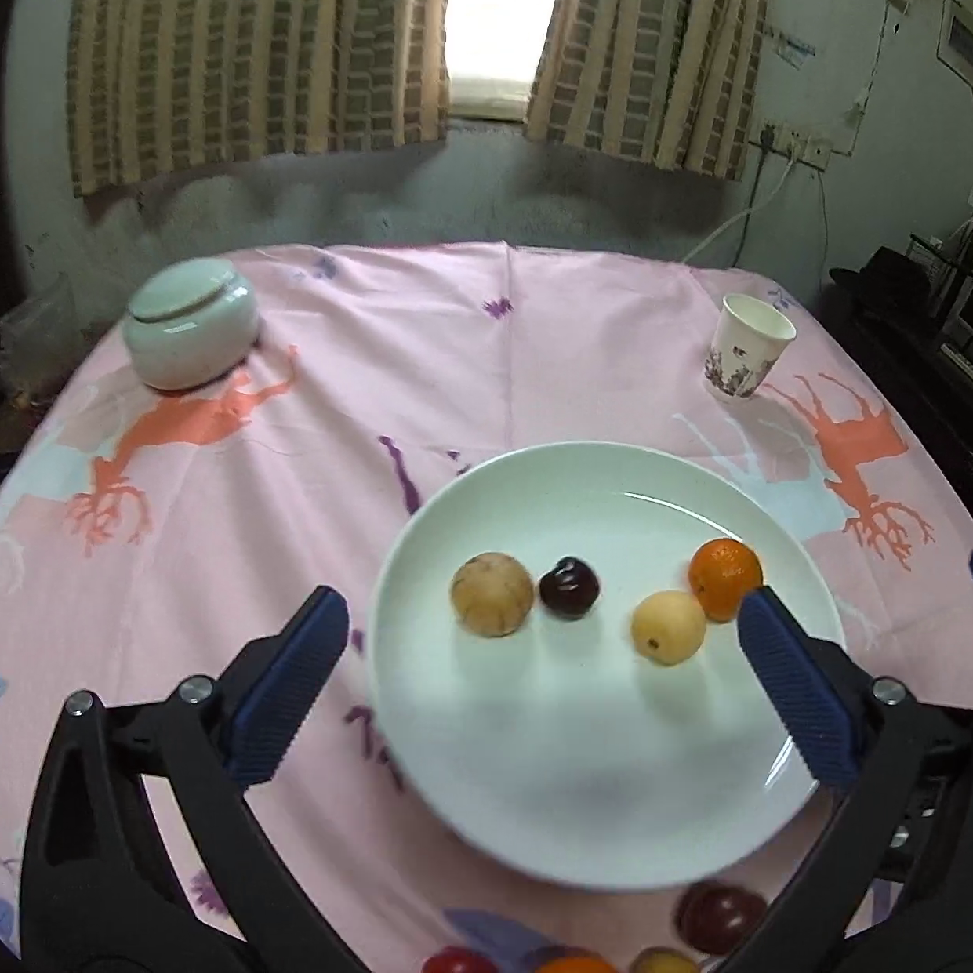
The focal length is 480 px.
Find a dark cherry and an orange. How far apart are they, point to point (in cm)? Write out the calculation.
Dark cherry: at (569, 587), depth ~ 23.8 cm
Orange: at (726, 579), depth ~ 23.4 cm
Difference in the image plane ~ 8.3 cm
Depth difference = 23.8 - 23.4 = 0.4 cm
Straight-line distance = sqrt(difference in the image plane**2 + depth difference**2) = sqrt(8.3**2 + 0.4**2) = 8.3 cm
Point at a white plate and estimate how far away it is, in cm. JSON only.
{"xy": [604, 801], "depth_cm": 18.0}
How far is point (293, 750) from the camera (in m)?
0.18
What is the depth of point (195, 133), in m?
0.65
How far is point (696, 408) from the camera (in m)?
0.40
